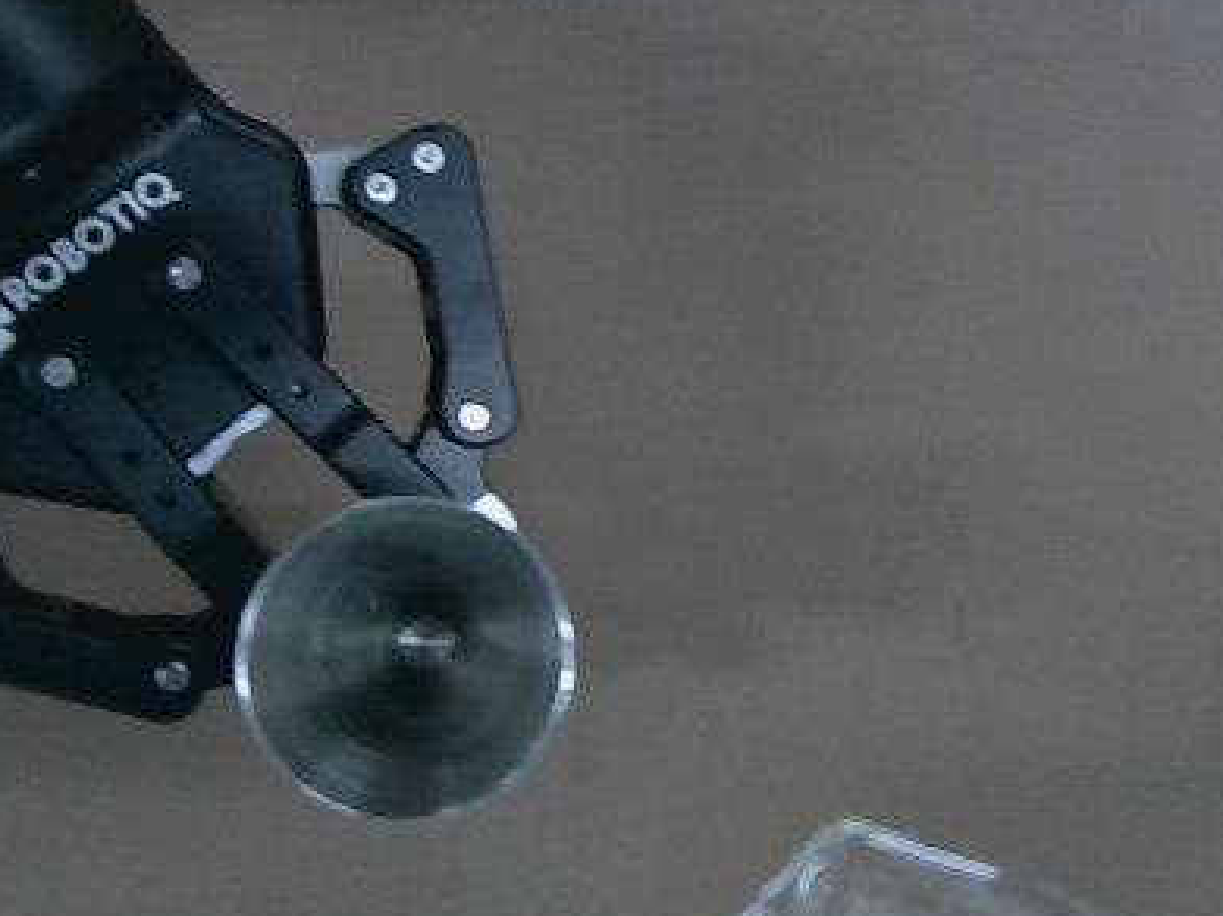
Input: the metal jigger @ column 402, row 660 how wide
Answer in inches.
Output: 2.0 inches
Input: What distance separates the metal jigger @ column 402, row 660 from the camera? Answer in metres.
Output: 0.246 metres
